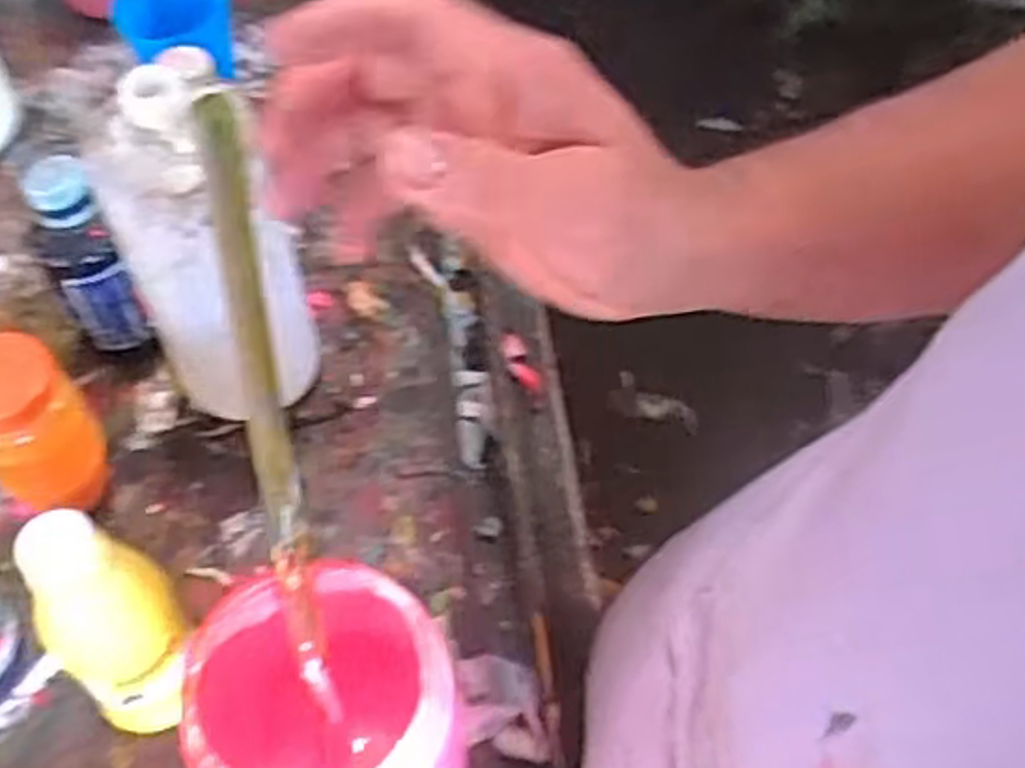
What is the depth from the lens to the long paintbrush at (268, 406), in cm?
35.7
